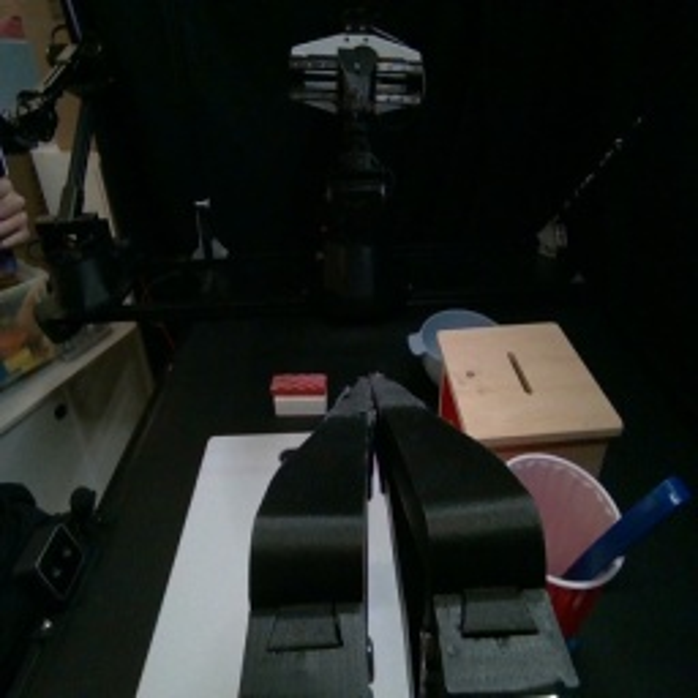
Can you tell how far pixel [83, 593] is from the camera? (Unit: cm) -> ~40.5 centimeters
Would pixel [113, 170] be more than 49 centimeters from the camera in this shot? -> yes
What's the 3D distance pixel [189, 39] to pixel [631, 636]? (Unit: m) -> ~0.946 meters
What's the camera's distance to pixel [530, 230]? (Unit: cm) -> ~96.5 centimeters
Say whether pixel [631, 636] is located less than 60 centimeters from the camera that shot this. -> yes
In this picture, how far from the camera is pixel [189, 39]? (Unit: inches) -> ~31.7 inches
